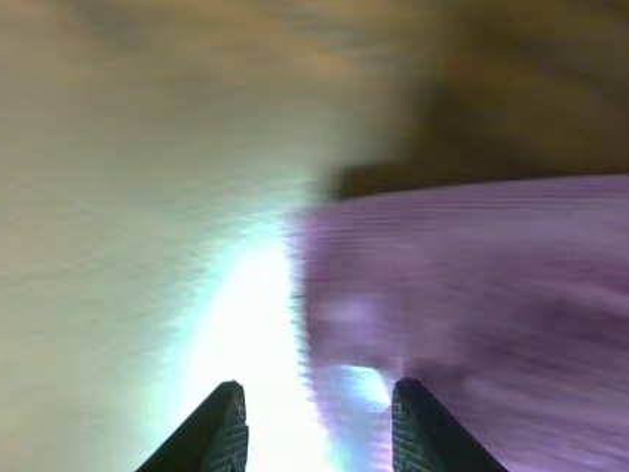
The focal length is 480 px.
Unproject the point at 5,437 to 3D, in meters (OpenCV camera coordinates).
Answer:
(-0.109, 0.071, 0.167)

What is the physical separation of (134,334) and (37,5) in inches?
3.49

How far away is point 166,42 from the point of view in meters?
0.110

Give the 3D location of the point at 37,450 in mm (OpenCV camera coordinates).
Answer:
(-96, 75, 165)

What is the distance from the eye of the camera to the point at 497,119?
0.099 metres

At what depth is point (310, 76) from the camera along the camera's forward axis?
0.105 m

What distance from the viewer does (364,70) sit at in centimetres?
10.2

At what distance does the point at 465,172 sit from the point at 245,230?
5.4 centimetres

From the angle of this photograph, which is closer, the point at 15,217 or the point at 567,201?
the point at 567,201

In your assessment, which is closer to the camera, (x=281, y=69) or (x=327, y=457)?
(x=281, y=69)

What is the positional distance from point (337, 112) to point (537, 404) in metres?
0.083

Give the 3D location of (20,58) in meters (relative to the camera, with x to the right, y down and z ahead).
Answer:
(-0.074, -0.045, 0.121)

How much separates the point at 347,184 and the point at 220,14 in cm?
4.7

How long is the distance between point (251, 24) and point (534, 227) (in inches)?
2.96

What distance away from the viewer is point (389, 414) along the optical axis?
12.4cm

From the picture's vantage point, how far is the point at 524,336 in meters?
0.111

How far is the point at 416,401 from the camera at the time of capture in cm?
8.0

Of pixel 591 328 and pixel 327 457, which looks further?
pixel 327 457

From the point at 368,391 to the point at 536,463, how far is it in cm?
4.5

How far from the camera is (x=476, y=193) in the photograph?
0.341 ft

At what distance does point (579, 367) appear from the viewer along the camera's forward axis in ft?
0.359
